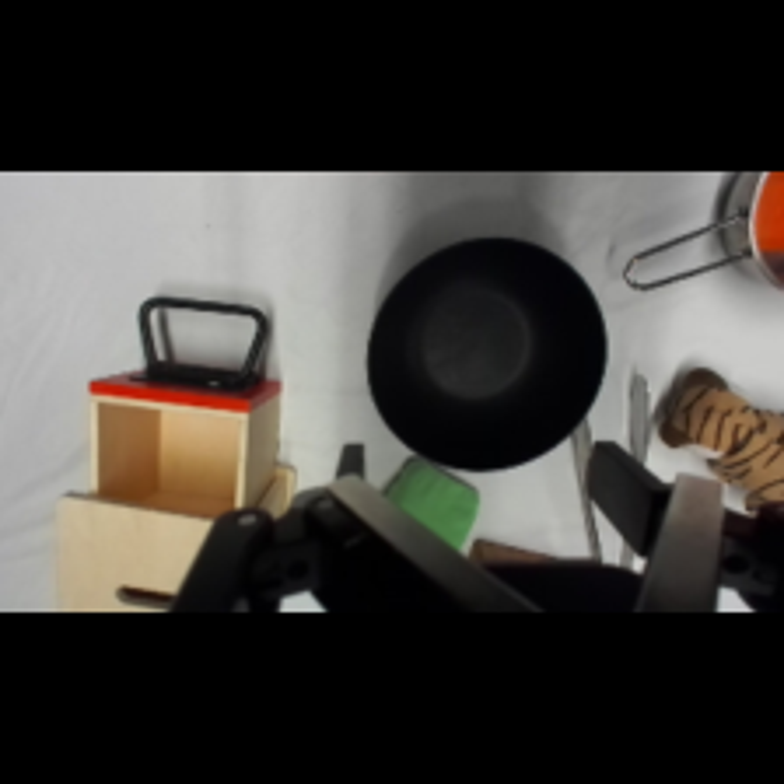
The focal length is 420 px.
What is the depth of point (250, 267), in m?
0.365
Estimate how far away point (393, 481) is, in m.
0.414
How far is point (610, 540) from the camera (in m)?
0.432
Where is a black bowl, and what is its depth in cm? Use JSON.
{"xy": [488, 355], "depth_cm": 37.9}
